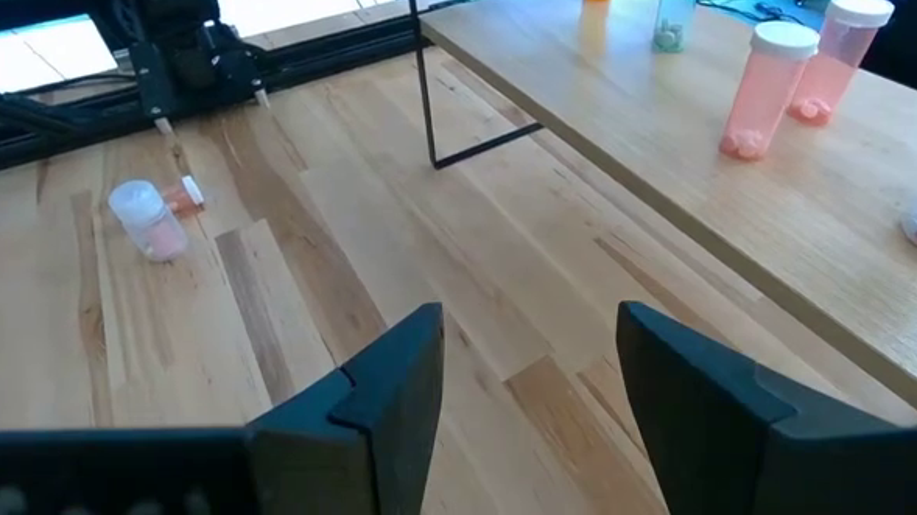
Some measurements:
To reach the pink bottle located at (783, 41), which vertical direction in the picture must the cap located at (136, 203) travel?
up
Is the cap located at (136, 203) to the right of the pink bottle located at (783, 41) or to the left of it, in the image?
left
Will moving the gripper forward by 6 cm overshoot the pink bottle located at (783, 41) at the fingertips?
no
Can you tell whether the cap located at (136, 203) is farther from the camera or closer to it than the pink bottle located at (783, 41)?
farther
